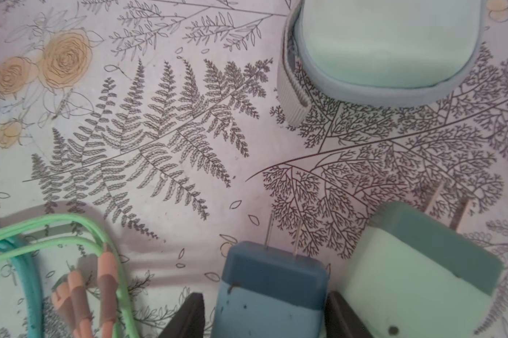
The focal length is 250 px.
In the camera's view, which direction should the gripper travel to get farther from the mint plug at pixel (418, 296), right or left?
Left.
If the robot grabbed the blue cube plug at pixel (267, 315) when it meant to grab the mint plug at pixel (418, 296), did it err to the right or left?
Left.
